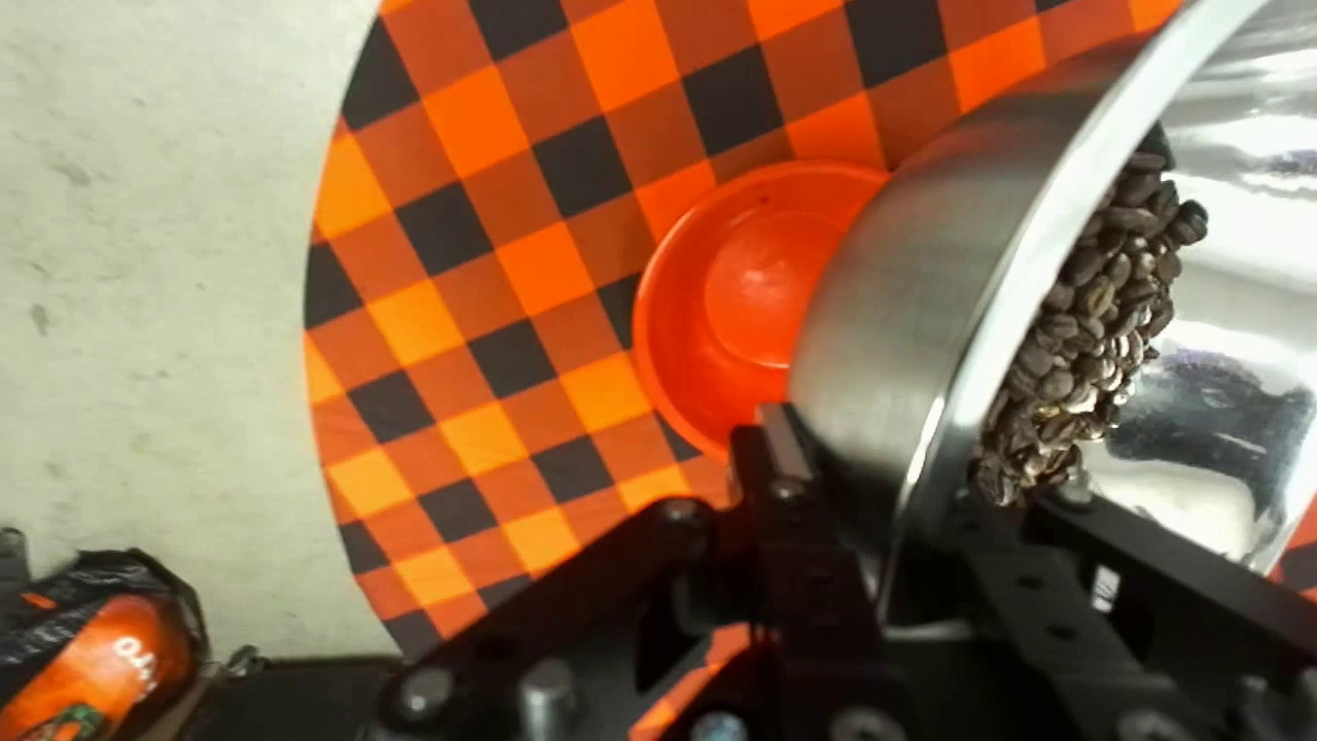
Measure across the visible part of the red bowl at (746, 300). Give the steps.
Physical size ≈ 14.0 cm
Edges: (671, 423), (795, 162)
Size in pixels = sqrt((795 - 671)^2 + (423 - 162)^2) = 289 px
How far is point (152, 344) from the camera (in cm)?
135.0
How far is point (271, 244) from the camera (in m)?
1.26
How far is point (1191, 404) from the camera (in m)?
0.20
